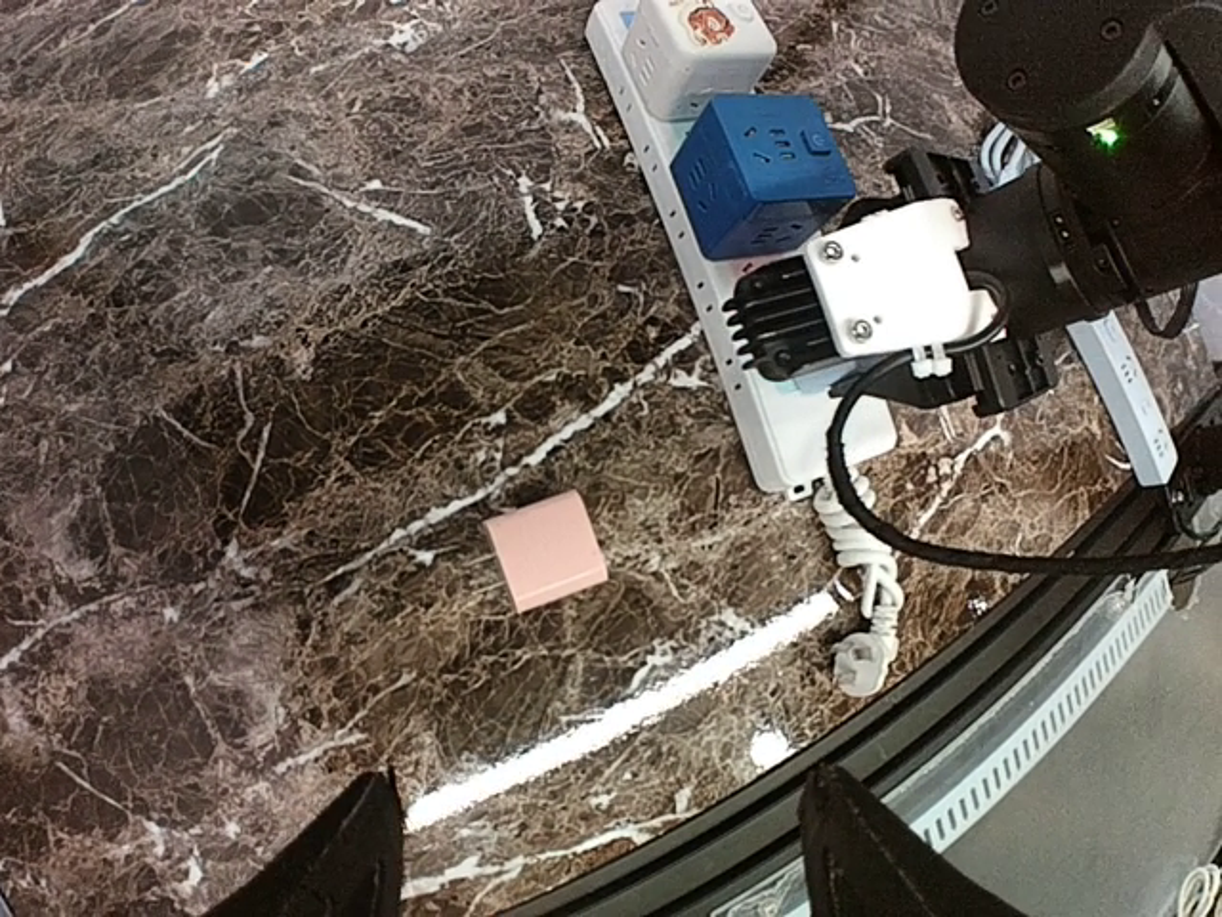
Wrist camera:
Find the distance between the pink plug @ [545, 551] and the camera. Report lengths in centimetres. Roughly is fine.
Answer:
27cm
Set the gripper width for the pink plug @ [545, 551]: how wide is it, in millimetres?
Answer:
42mm
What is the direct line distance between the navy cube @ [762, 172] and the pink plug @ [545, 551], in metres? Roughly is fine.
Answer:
0.18m
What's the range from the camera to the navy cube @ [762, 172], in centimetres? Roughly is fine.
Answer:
25cm
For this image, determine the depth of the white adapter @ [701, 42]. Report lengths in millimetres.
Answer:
261mm
